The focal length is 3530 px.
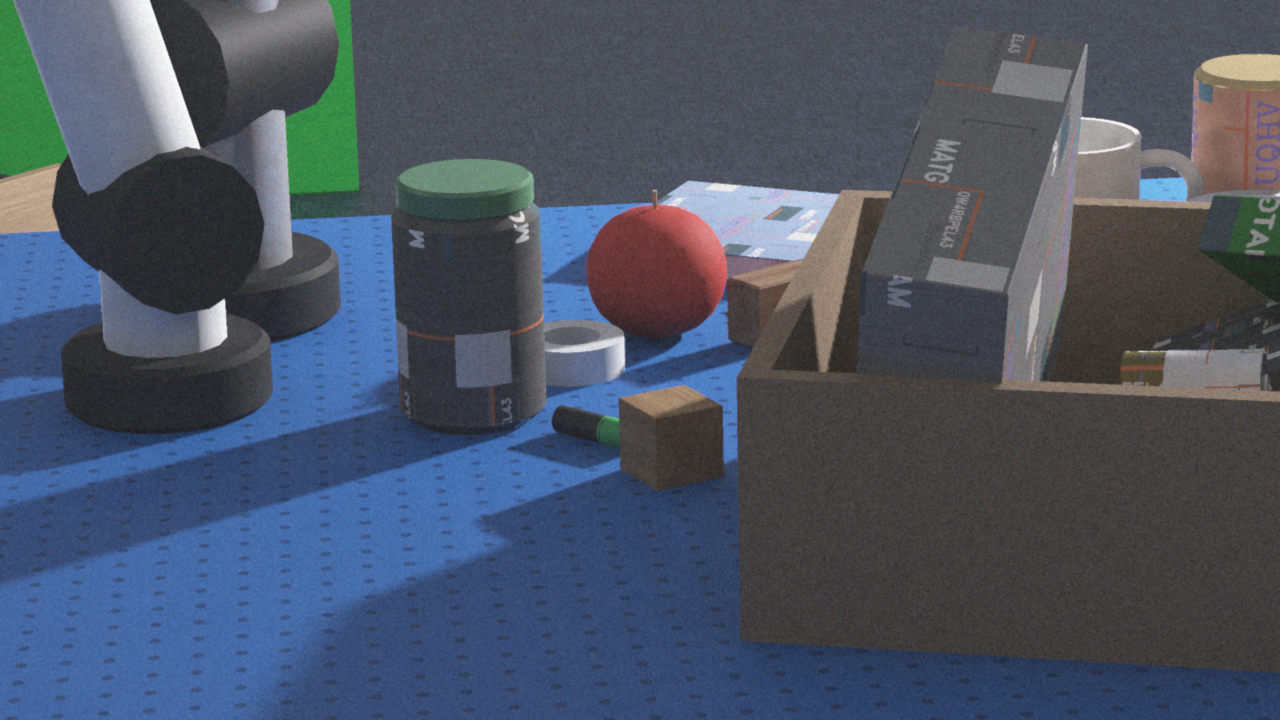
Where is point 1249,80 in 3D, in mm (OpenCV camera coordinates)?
(347, -159, 2009)

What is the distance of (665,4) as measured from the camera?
5.80 metres

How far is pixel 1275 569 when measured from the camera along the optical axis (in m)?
1.47

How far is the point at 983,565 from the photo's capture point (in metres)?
1.49

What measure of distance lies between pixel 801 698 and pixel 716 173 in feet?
10.96

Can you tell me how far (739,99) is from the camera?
16.984ft

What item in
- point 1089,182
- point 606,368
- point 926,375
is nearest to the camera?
point 926,375

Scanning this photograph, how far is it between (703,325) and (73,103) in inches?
15.32

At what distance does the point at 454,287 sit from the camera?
1764 millimetres

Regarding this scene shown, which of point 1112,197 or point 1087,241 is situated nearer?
point 1087,241

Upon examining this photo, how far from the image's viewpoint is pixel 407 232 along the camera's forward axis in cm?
176.8

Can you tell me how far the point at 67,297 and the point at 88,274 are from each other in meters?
0.05

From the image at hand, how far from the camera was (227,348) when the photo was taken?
5.990ft

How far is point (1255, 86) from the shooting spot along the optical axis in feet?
6.58

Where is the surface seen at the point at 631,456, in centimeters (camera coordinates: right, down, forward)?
(-0.4, 4.7, 172.8)

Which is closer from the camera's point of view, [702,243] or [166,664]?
[166,664]

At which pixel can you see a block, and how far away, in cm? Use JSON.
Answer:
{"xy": [671, 437], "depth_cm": 170.5}

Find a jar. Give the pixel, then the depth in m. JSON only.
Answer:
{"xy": [468, 296], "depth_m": 1.766}

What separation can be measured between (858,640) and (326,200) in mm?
3240
